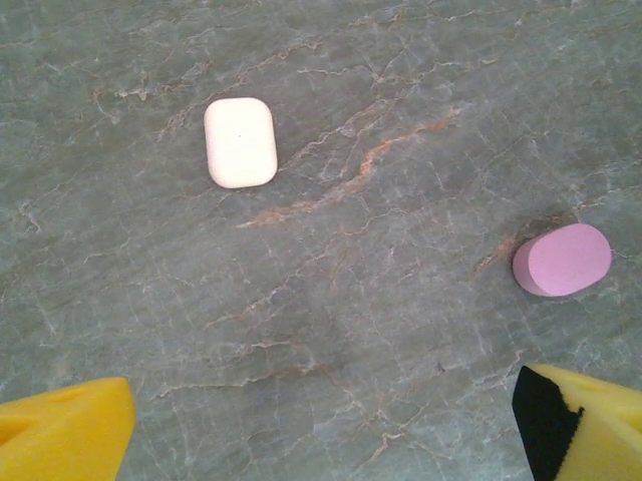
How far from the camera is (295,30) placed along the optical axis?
287 millimetres

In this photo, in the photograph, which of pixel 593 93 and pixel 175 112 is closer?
pixel 175 112

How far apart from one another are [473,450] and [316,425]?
10.5 centimetres

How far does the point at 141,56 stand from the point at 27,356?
212 mm

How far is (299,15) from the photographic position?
28.9 cm

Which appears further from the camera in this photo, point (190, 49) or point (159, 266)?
point (190, 49)

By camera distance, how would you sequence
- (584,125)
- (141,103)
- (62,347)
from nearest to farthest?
(62,347), (141,103), (584,125)

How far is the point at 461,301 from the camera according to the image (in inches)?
10.57

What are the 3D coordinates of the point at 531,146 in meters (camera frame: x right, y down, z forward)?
(0.158, -0.070, 0.288)

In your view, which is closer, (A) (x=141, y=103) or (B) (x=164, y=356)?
(B) (x=164, y=356)

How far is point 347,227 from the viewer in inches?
10.61

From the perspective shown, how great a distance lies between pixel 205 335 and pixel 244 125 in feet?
0.450

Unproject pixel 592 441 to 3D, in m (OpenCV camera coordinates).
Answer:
(0.046, 0.033, 0.065)

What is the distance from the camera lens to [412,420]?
25.5cm

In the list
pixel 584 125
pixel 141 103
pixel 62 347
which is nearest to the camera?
pixel 62 347

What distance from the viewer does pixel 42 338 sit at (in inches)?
9.65

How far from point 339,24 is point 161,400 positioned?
288 millimetres

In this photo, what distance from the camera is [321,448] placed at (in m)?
0.249

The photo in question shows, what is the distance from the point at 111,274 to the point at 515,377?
27.5 centimetres

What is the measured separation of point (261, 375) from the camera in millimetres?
252

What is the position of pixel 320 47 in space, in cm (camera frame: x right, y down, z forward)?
(0.3, -14.2, 28.7)

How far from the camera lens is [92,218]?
25.8 cm

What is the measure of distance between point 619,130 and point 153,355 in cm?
37.0
